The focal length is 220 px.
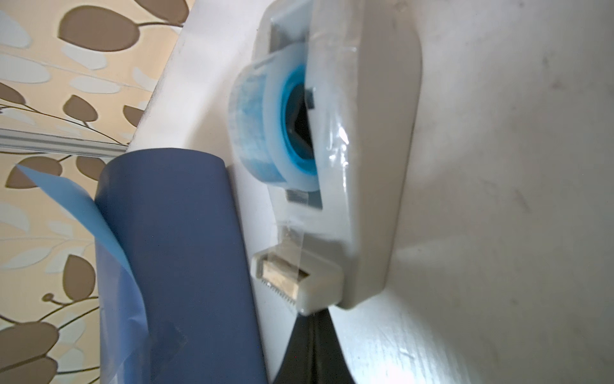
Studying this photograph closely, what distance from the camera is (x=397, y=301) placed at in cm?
9.7

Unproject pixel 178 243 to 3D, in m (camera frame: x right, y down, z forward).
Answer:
(-0.092, 0.036, 0.145)

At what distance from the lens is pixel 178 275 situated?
0.139 meters

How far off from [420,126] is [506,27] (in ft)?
0.126

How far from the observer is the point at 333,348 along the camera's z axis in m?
0.068

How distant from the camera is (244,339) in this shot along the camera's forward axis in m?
0.152

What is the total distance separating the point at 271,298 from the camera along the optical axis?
0.158 m

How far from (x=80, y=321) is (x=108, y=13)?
0.664m

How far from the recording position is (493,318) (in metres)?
0.075

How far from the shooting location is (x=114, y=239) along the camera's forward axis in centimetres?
13.5

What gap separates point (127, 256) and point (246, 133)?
0.128m

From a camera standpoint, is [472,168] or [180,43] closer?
[472,168]

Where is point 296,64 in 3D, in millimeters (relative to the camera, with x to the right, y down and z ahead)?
(-6, -35, 66)

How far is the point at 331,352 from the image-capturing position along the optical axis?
6.7 cm

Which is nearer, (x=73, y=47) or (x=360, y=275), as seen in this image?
(x=360, y=275)

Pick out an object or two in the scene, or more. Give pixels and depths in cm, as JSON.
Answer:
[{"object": "grey-white tape dispenser", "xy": [349, 149], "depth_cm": 6.7}]

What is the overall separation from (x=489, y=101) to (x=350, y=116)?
0.172 ft
